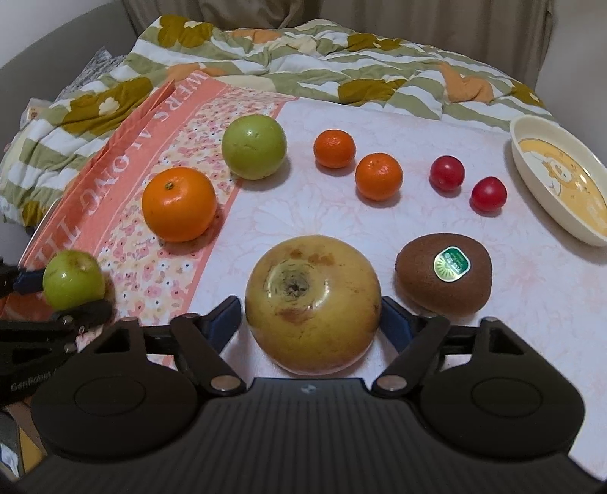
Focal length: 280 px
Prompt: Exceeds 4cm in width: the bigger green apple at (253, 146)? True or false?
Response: True

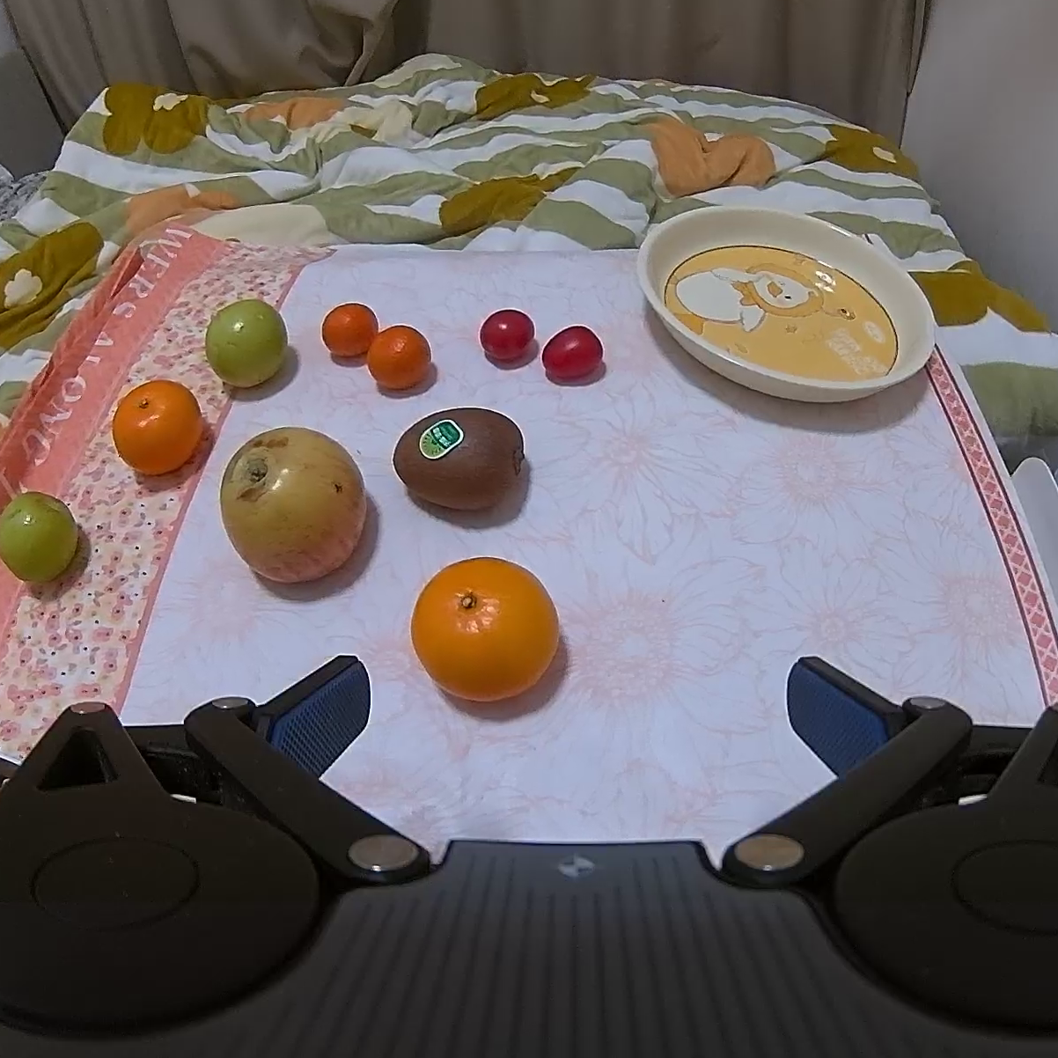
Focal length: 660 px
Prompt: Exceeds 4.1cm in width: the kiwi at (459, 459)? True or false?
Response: True

